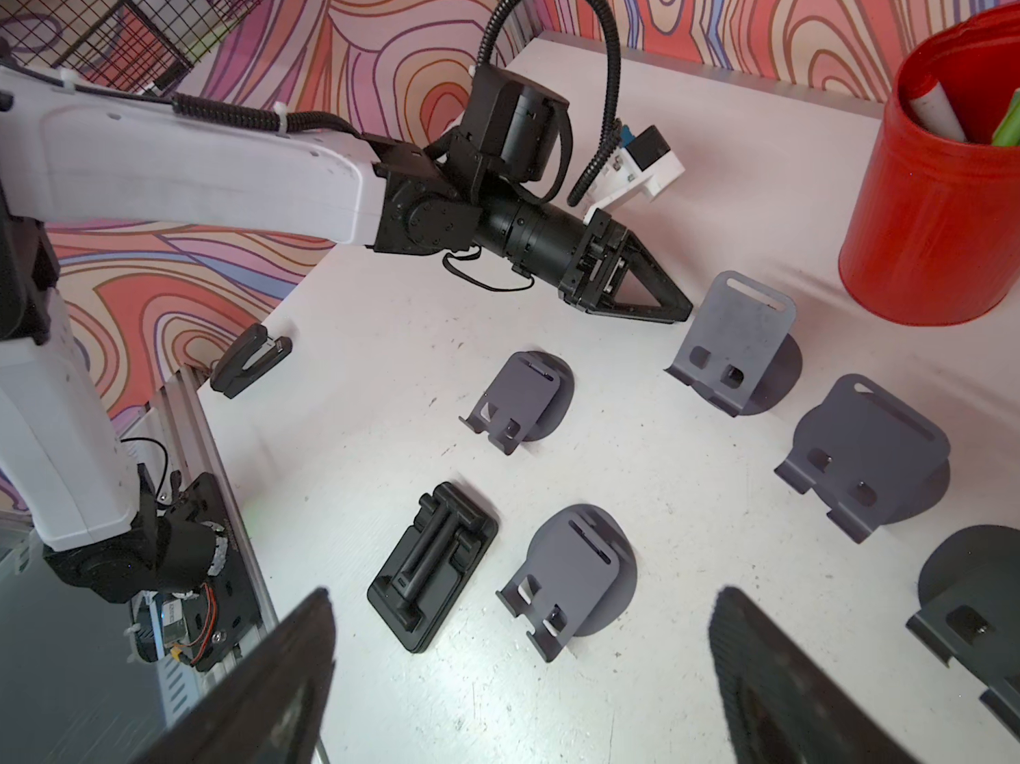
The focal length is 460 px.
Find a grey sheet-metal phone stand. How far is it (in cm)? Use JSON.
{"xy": [871, 454], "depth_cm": 26.8}
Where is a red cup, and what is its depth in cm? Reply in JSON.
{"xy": [958, 206], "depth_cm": 25.6}
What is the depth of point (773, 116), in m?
0.484
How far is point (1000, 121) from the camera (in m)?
0.292
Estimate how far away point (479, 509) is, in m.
0.400
